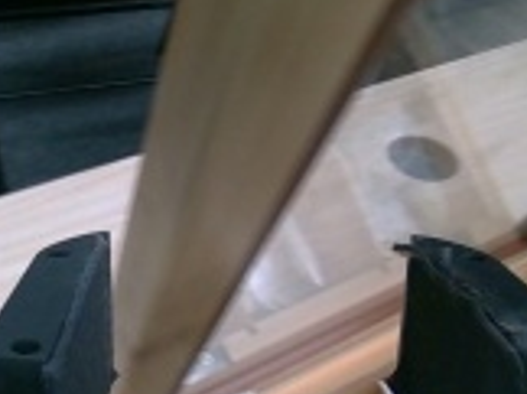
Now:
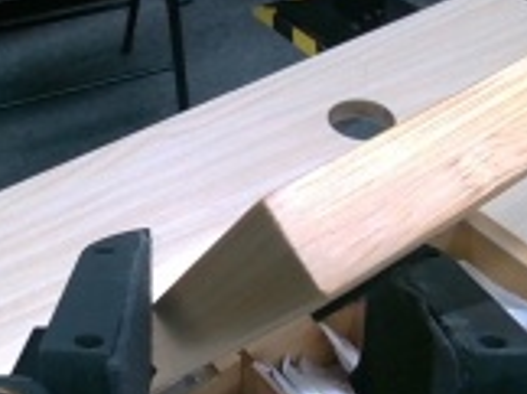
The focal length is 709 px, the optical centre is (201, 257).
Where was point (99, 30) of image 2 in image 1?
[137, 28]
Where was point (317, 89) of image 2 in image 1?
[376, 119]
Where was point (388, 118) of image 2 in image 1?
[450, 160]
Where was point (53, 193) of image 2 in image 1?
[91, 196]
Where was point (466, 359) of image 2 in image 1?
on the gripper
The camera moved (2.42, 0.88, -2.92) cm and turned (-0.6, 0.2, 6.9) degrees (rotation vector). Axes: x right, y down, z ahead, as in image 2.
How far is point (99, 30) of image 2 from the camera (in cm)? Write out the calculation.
Match in image 1: (137, 28)
Lens distortion: small
With the camera's turn undone = (137, 28) rotated by (0.6, -0.2, -6.9) degrees = (107, 29)
Shift in x = 107 - 99 = 8 px, too small to triangulate
Depth by eye ≈ 178.6 cm
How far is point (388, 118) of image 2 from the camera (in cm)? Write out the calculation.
Match in image 1: (450, 160)
Lens distortion: small
With the camera's turn undone = (450, 160) rotated by (0.6, -0.2, -6.9) degrees = (434, 123)
Shift in x = 434 - 388 = 46 px
Pixels from centre = 434 - 201 = 233 px
Depth = (focal length × move right - pixels from centre × move ahead) / shift = (709 × 2.42 - 233 × (-2.92)) / 46 = (1715.78 - (-680.36)) / 46 = 2396.14 / 46 = 52.1 cm
